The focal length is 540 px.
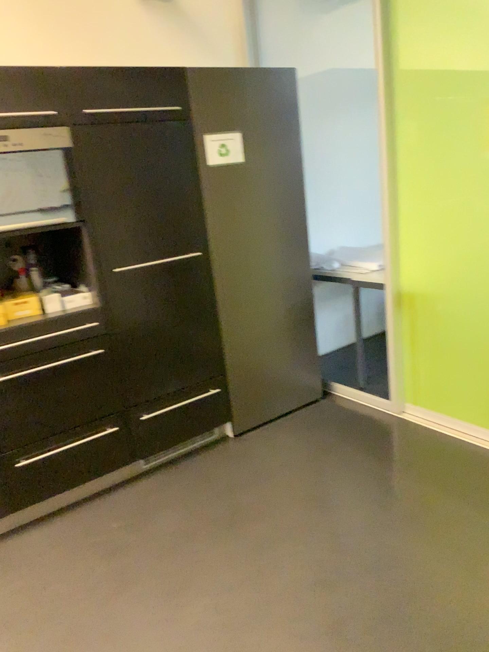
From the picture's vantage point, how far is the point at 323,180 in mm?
3947

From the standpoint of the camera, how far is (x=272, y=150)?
2.90 metres

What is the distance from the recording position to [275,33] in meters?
3.56

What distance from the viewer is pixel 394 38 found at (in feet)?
8.17

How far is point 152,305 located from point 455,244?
1.44m

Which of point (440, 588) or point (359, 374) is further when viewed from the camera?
point (359, 374)

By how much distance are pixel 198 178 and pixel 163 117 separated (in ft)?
1.06

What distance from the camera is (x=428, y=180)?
254 centimetres

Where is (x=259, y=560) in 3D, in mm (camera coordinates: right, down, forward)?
(61, 889, 1998)

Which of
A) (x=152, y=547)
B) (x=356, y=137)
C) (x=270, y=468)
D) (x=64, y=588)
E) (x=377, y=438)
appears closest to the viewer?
(x=64, y=588)

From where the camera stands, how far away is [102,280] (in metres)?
2.43

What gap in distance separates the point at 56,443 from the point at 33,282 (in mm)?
782

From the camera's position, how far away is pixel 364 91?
12.8 feet

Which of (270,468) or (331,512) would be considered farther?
(270,468)

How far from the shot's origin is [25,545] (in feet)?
7.38

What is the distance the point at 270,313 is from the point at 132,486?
45.6 inches

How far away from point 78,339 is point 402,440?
165cm

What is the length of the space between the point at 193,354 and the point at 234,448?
21.8 inches

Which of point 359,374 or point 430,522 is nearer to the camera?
point 430,522

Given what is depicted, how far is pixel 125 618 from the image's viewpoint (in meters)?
1.81

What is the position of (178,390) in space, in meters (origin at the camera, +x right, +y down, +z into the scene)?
(-0.33, 0.36, 2.75)

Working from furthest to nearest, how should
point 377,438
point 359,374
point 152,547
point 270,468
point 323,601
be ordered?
point 359,374, point 377,438, point 270,468, point 152,547, point 323,601

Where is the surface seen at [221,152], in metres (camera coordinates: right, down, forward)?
(-0.11, -0.82, 2.69)
